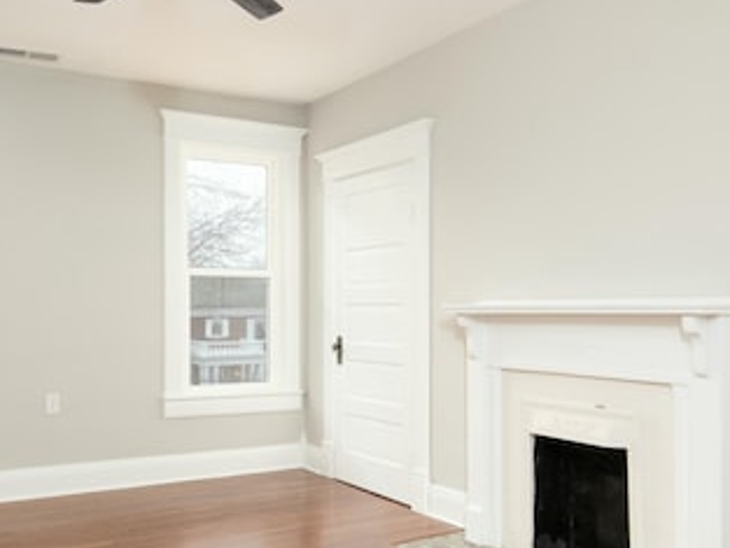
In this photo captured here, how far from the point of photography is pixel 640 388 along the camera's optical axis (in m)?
3.35

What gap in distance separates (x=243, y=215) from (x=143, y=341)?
3.97ft

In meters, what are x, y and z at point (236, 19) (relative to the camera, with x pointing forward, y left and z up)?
(4.07, 0.70, 1.37)

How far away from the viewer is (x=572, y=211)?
12.4 feet

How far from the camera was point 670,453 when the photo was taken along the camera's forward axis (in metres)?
3.22

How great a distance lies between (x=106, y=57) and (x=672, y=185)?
3.29 metres

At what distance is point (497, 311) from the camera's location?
3.85 meters

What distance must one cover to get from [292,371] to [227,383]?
506mm

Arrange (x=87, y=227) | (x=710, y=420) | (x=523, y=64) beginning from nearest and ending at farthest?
(x=710, y=420) → (x=523, y=64) → (x=87, y=227)

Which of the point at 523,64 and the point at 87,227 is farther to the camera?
the point at 87,227

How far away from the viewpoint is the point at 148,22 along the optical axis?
406cm

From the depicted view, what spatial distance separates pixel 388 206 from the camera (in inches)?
197

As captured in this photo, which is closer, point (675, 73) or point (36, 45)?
point (675, 73)

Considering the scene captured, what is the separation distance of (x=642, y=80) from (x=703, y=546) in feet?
6.26

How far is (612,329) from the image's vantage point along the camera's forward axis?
3435mm

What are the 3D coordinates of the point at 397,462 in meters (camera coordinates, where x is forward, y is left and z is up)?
(4.84, -0.18, -1.17)

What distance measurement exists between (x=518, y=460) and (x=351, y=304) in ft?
5.95

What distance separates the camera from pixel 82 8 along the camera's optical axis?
12.6ft

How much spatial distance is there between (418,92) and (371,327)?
5.06ft

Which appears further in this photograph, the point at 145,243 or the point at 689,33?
the point at 145,243

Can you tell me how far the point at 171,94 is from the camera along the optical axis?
5.29 meters

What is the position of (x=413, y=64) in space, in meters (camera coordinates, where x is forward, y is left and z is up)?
(4.78, -0.28, 1.29)

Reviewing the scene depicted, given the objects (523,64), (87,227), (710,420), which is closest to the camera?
(710,420)
